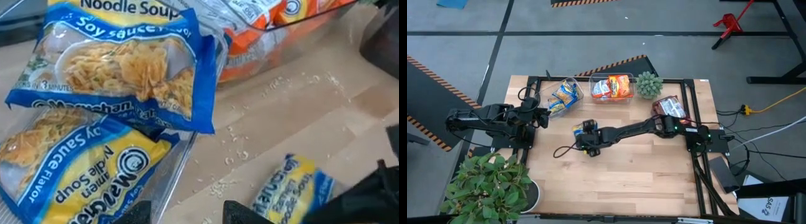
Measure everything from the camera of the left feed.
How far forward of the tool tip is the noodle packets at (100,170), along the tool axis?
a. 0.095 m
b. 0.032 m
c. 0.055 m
a
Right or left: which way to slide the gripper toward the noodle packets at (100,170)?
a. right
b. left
b
